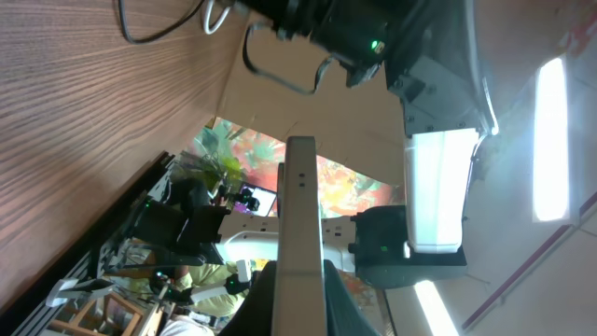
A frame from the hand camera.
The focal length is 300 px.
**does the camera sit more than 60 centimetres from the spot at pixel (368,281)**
Nope.

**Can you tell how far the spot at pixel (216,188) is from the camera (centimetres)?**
246.4 centimetres.

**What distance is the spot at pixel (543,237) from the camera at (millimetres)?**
2123 millimetres.

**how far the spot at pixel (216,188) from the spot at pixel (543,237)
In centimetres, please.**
245.2 centimetres.

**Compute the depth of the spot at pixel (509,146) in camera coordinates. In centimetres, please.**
251.3 centimetres.

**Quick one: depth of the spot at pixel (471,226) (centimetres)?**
279.7 centimetres.

